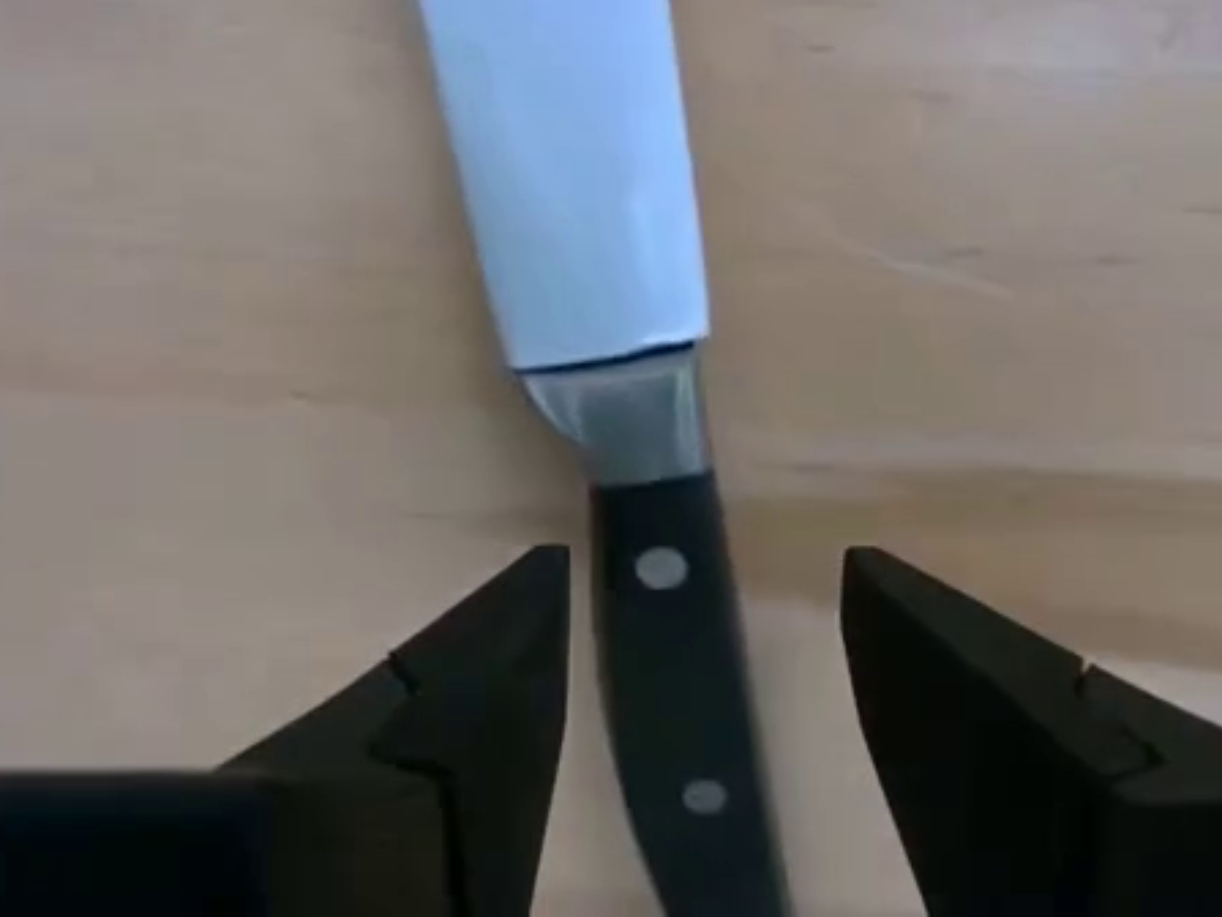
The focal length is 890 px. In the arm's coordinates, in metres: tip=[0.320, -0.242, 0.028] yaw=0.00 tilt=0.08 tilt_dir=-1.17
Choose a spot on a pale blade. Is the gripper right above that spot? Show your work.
Pale blade: pixel (560, 156)
Going straight down, the gripper lands at: (702, 577)
Offset right in the image ≈ -0.017 m
Offset up in the image ≈ 0.050 m
Image right, in the arm's axes = (cos(yaw), sin(yaw)) = (cos(0.00), sin(0.00)) = (1.000, 0.000)
Image up, in the arm's axes = (-sin(yaw), cos(yaw)) = (0.000, 1.000)
Move = offset right × image right + offset up × image up = -0.017 × (1.000, 0.000) + 0.050 × (0.000, 1.000) = (-0.017, 0.050) m
Goal = tip + move = (0.320, -0.242) + (-0.017, 0.050) = (0.303, -0.192) m
Distance to move = √((-0.017)² + 0.050²) = 0.053 m
Lined up (within 0.02 m)? 0.053 ≥ 0.02, so no
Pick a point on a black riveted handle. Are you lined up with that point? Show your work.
Black riveted handle: pixel (666, 713)
Going straight down, the gripper lands at: (702, 577)
Offset right in the image ≈ -0.005 m
Offset up in the image ≈ -0.019 m
Image right, in the arm's axes = (cos(yaw), sin(yaw)) = (cos(0.00), sin(0.00)) = (1.000, 0.000)
Image up, in the arm's axes = (-sin(yaw), cos(yaw)) = (0.000, 1.000)
Move = offset right × image right + offset up × image up = -0.005 × (1.000, 0.000) + (-0.019) × (0.000, 1.000) = (-0.005, -0.019) m
Goal = tip + move = (0.320, -0.242) + (-0.005, -0.019) = (0.315, -0.261) m
Distance to move = √((-0.005)² + (-0.019)²) = 0.01965 m
Lined up (within 0.02 m)? 0.01965 < 0.02, so yes
